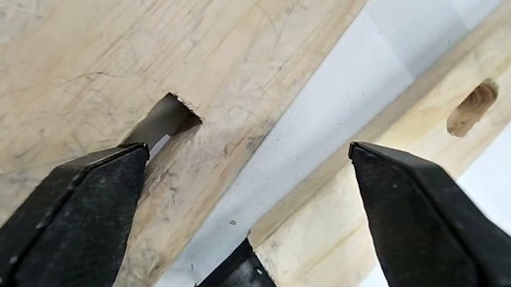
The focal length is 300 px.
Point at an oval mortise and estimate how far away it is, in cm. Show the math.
Location: (469, 112)
Opposite edges: (449, 133), (496, 83)
Size in pixels = √((496 - 449)² + (133 - 83)²) = 69 px
Physical size ≈ 2.9 cm
Distance = focal length × physical size / size in pixels = 300 × 2.9 / 69 = 12.6 cm
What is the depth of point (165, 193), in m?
0.10
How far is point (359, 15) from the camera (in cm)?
12.8
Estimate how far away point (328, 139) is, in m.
0.12
